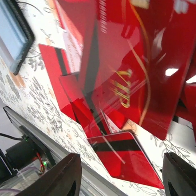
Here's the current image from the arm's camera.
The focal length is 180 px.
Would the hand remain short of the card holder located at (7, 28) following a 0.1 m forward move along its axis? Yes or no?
yes
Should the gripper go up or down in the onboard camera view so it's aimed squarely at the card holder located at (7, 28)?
up
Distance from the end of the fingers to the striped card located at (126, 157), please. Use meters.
0.061
